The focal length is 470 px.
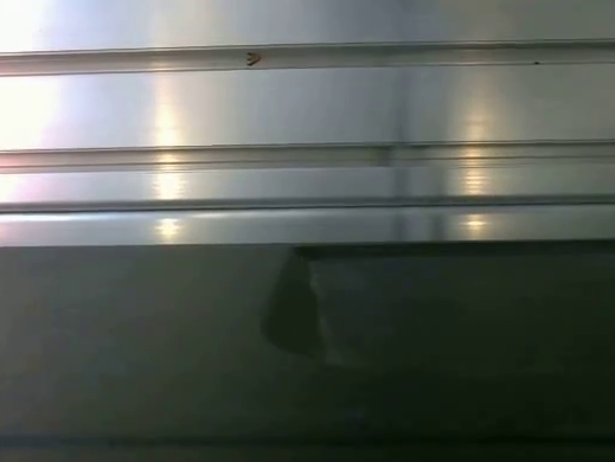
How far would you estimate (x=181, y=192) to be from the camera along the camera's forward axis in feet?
0.709

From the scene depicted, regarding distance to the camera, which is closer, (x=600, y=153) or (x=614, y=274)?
(x=614, y=274)

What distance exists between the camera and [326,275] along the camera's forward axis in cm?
17.7

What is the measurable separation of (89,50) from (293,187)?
0.337 feet

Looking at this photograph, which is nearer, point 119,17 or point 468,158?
point 119,17

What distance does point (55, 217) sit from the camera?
8.57 inches

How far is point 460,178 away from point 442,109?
1.31 inches

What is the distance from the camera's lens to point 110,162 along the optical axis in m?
0.209

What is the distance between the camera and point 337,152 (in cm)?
21.2

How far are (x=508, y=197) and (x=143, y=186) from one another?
16.9 centimetres

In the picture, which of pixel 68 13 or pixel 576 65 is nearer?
pixel 68 13

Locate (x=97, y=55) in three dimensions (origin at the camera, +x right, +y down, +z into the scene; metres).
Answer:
(-0.085, -0.072, 0.186)

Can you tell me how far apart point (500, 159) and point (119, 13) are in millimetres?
175

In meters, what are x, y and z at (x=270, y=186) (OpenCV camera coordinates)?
(-0.017, -0.021, 0.217)

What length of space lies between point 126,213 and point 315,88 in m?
0.105

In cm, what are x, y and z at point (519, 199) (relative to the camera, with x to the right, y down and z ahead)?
(9.7, -1.5, 22.0)

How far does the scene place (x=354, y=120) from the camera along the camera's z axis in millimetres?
204

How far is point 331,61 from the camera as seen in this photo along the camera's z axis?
0.192 metres

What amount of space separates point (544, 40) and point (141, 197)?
18.6cm

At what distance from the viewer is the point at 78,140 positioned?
0.198 metres

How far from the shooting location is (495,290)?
172 mm
